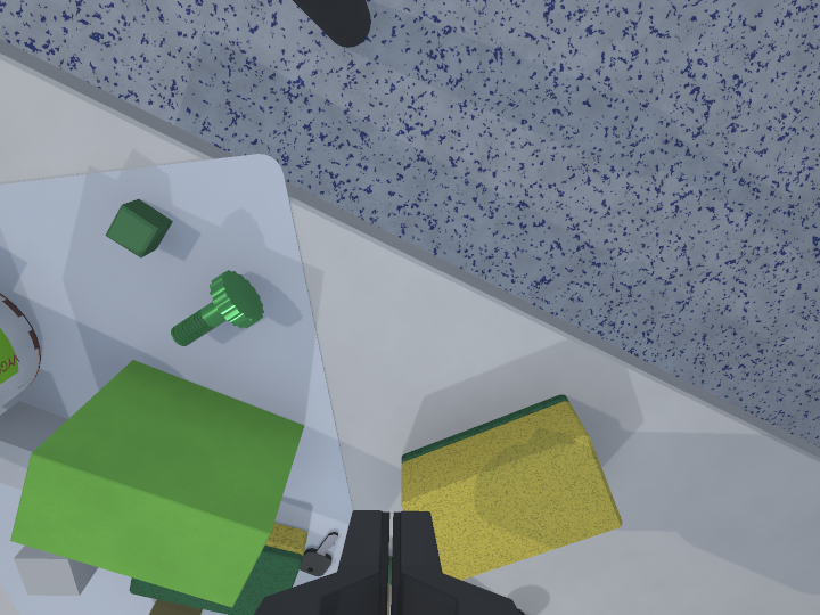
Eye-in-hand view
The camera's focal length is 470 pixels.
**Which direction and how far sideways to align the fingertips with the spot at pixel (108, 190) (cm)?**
left: 13.6 cm

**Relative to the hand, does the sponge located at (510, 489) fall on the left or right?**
right

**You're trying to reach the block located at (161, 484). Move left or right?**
left

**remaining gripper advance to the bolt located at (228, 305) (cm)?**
about 9.4 cm

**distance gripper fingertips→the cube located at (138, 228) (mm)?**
about 174 mm

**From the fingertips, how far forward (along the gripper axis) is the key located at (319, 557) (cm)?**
about 12.7 cm

